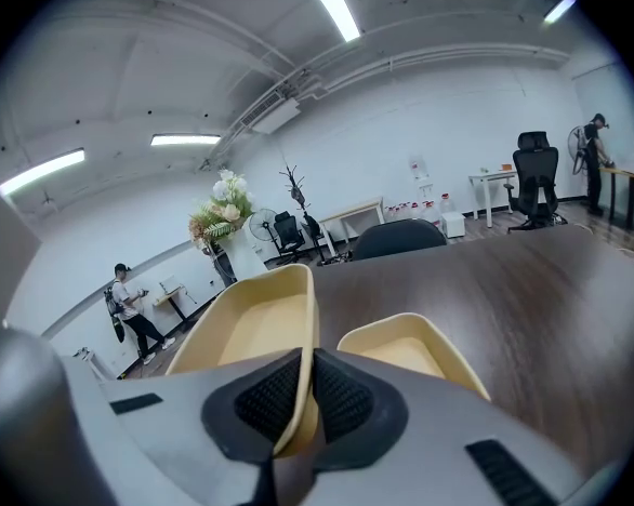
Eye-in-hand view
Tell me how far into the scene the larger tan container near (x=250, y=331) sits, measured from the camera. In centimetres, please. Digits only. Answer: 13.7
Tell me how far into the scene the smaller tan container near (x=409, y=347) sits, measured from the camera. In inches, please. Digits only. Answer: 7.2
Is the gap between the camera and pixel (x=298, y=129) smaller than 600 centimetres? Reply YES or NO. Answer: YES.
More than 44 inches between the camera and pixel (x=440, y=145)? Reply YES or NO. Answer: YES.
